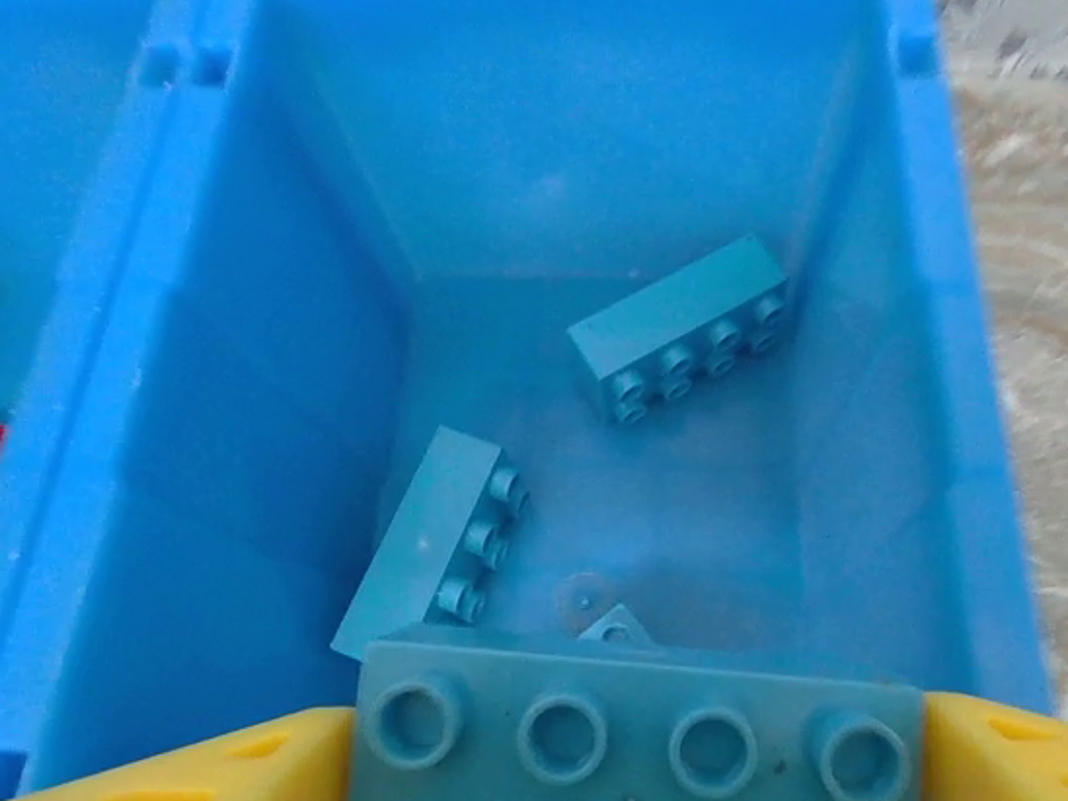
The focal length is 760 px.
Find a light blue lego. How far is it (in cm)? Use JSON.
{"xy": [534, 774], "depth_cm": 7.7}
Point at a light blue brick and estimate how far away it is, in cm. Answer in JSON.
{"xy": [443, 544], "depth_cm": 19.6}
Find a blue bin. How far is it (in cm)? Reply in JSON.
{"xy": [410, 176], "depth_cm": 20.7}
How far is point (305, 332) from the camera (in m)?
0.18
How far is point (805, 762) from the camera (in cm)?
8.0
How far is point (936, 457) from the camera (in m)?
0.12
